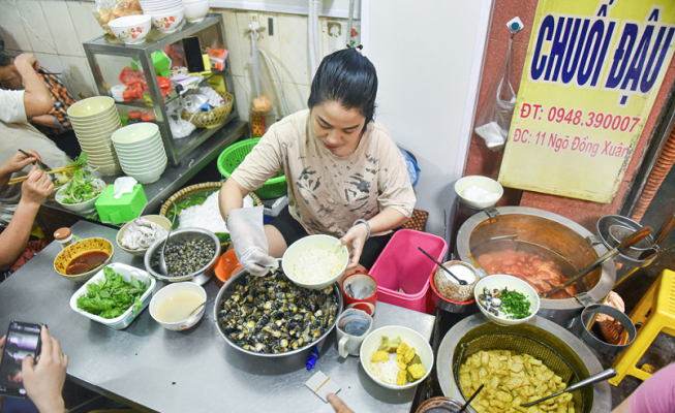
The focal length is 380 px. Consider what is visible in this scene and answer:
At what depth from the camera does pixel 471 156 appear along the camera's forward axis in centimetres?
299

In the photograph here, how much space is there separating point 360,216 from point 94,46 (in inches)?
87.8

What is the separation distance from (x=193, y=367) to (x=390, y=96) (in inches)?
83.8

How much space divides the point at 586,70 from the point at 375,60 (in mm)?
1311

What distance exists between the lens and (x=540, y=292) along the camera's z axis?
2525 mm

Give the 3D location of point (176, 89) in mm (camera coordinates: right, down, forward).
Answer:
(-1277, -929, 3029)

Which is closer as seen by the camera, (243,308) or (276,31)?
(243,308)

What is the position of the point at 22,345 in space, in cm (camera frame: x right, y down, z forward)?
(-122, 54, 148)

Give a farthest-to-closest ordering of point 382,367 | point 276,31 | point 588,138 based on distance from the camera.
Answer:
1. point 276,31
2. point 588,138
3. point 382,367

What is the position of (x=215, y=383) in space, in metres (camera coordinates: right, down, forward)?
(-0.50, 0.72, 1.56)

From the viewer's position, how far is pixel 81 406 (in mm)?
2156

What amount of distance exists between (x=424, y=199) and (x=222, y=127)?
2.02m

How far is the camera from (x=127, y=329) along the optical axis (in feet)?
5.77

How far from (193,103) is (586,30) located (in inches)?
116

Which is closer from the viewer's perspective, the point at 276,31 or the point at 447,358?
the point at 447,358

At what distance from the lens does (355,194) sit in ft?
7.20

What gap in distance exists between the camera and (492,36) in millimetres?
2467

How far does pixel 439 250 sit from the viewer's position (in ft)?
8.29

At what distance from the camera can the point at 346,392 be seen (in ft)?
4.98

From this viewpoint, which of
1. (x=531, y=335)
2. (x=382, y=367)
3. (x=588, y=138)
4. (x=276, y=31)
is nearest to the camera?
(x=382, y=367)

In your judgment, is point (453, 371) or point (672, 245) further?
point (672, 245)

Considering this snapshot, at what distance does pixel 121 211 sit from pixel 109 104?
0.85 m

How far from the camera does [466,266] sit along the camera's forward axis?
86.4 inches
